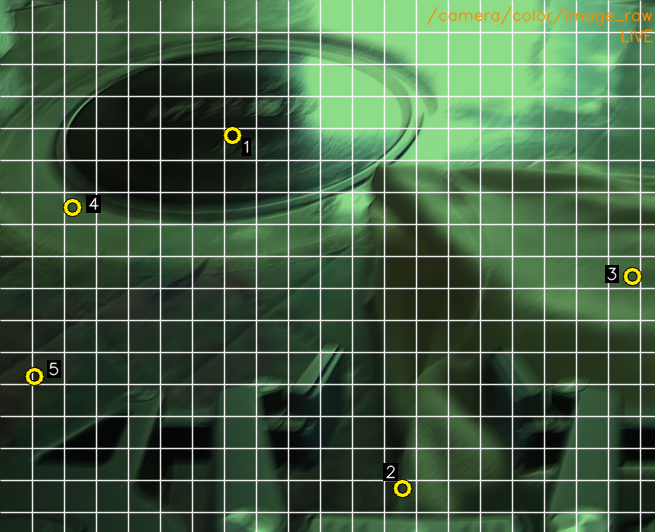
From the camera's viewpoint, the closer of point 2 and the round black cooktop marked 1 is point 2.
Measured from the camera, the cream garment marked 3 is 19 cm away.
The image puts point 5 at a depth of 19 cm.
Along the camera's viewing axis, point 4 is 27 cm out.
